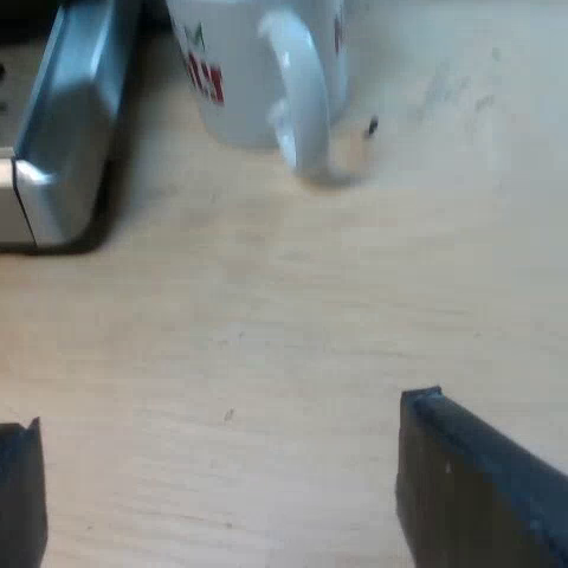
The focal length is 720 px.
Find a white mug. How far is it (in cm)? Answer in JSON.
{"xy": [255, 65], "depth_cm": 32.5}
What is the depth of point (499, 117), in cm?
35.5
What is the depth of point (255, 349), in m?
0.315
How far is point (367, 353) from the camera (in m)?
0.303
